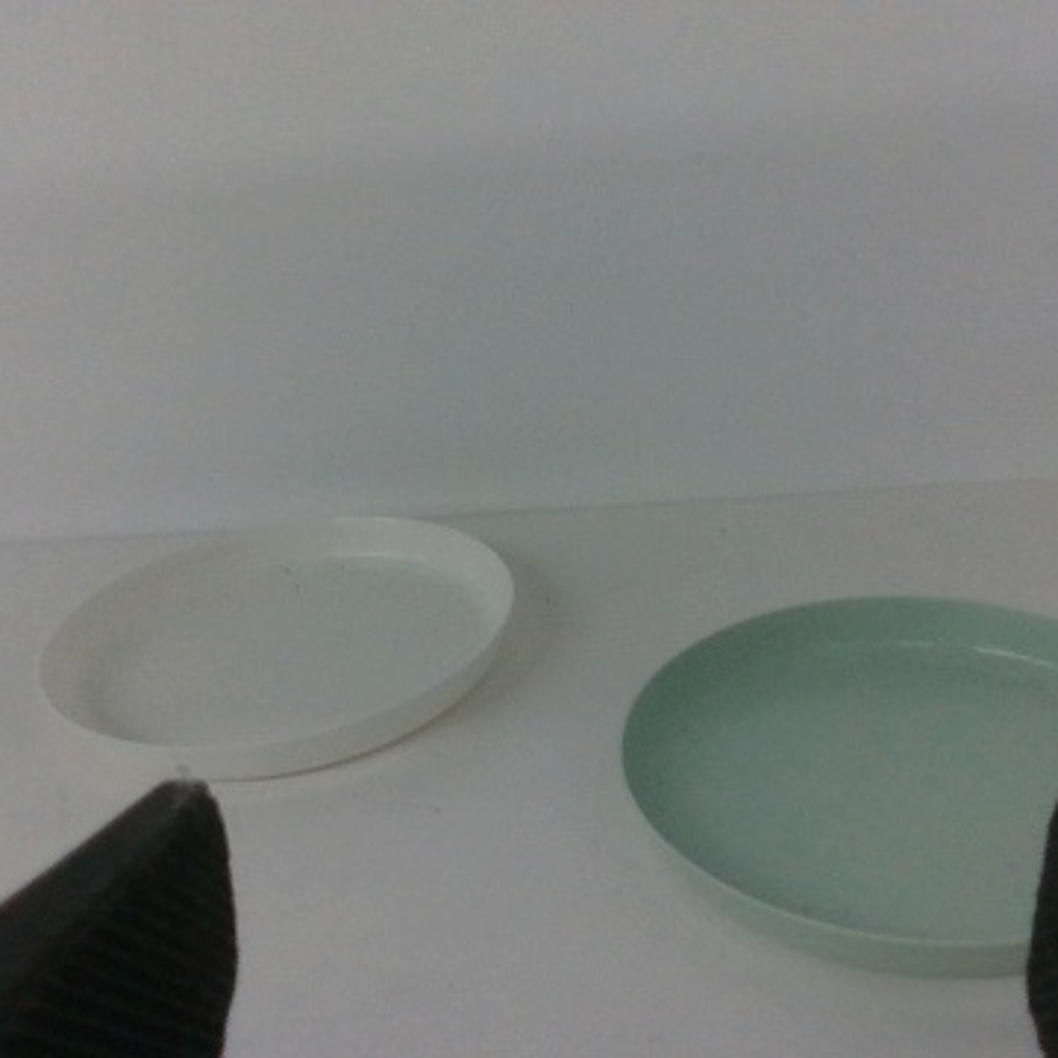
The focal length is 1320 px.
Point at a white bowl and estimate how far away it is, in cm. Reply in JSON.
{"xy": [283, 642], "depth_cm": 54.7}
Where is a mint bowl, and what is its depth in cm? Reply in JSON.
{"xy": [930, 765], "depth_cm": 43.1}
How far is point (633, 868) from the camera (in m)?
0.40
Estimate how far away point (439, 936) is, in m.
0.38
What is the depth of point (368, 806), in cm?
44.0
